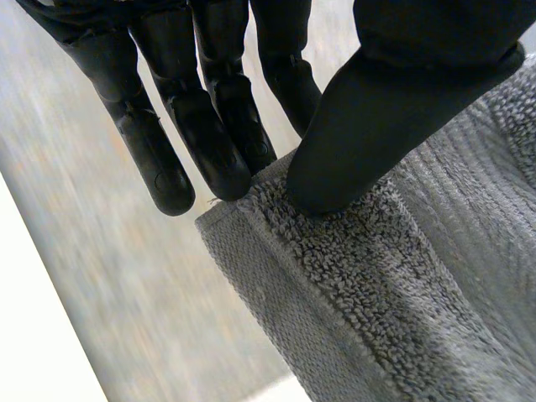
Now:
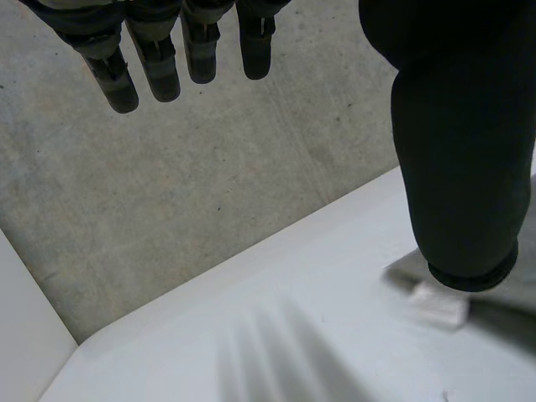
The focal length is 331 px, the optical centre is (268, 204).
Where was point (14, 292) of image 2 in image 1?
out of view
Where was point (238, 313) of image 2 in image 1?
out of view
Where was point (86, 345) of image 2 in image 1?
out of view
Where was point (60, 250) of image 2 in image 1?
[132, 369]
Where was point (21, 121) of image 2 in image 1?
[111, 248]
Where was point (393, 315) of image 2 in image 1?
out of view
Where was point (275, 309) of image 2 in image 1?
out of view
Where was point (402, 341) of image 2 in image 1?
out of view
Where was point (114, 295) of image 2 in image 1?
out of view
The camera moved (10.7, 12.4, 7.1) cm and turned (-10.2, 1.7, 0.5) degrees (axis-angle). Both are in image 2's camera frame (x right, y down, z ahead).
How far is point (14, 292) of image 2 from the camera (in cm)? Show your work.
In image 1: out of view, so can't triangulate
Depth ≈ 53.3 cm
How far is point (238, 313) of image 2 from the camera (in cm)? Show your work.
In image 1: out of view, so can't triangulate
Depth ≈ 40.6 cm
